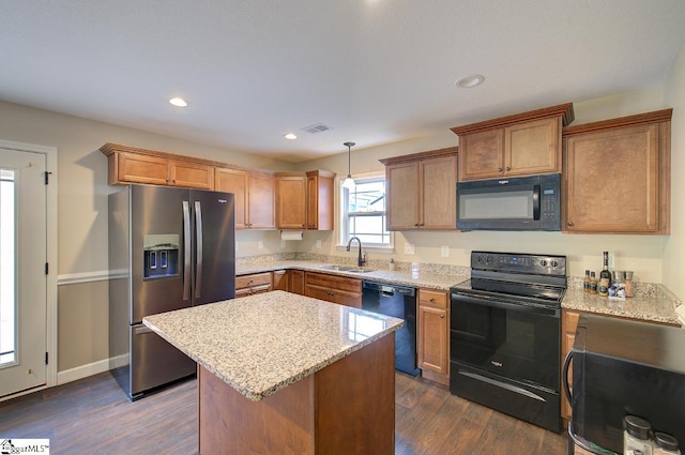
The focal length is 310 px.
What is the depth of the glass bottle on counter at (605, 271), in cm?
238.1
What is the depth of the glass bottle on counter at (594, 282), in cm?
245.5
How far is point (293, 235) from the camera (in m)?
4.771
